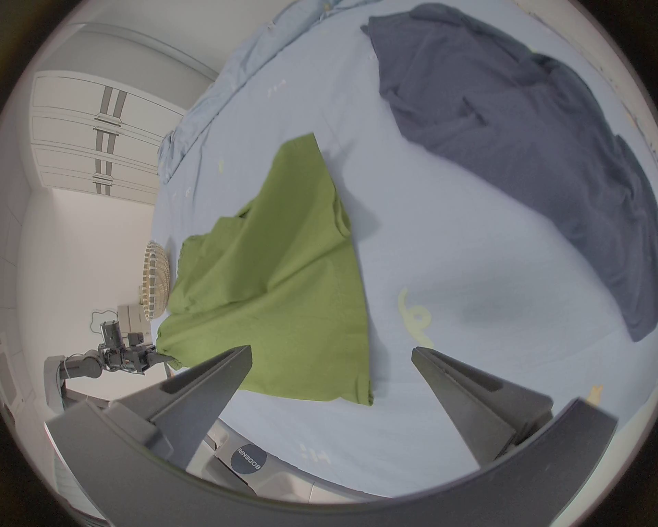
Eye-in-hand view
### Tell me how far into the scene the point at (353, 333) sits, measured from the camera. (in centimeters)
Approximately 14.9 centimeters.

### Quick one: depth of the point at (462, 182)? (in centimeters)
11.5 centimeters, roughly.

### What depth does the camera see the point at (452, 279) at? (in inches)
I'd say 4.6 inches.

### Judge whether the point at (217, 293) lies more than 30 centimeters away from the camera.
No

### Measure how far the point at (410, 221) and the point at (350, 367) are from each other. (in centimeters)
Approximately 13.9 centimeters.

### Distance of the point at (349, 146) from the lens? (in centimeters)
Roughly 17.1 centimeters from the viewpoint.

